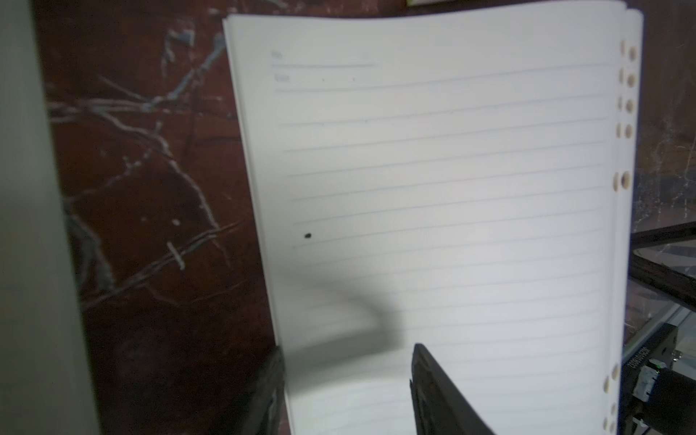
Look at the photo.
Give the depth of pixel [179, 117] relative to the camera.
7.3 cm

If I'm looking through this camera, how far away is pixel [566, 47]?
9.0 cm

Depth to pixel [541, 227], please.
10.0 cm

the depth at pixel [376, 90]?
8.7 cm

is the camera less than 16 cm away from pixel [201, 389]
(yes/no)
Yes

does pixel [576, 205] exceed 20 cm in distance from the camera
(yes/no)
No

